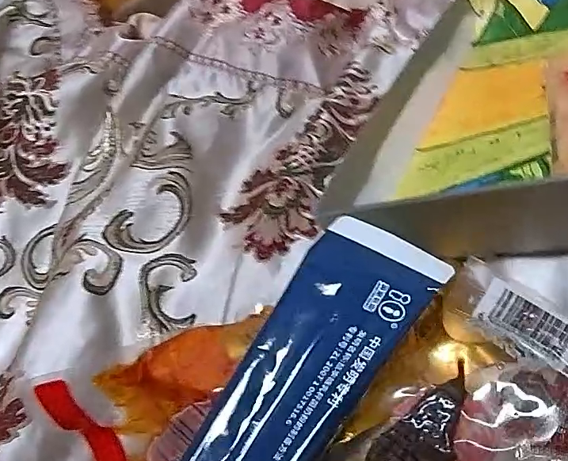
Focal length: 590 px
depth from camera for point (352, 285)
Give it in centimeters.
Looks like 17.4cm.

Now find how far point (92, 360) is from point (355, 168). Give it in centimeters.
They're about 16.3cm apart.

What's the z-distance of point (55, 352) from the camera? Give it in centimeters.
28.6cm or so.

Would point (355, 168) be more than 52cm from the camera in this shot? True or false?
False

